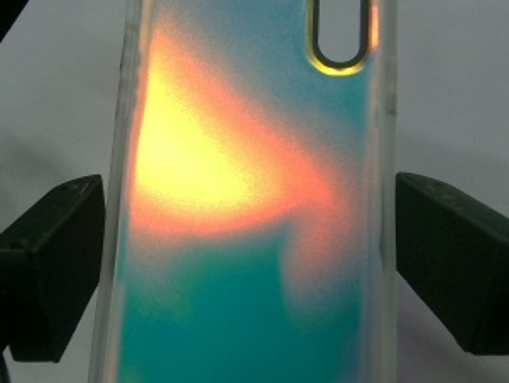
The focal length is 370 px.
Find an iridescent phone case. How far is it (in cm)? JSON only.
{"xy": [244, 321], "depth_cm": 8.1}
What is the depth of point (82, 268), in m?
0.080
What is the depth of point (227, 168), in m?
0.084
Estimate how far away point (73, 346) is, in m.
0.198
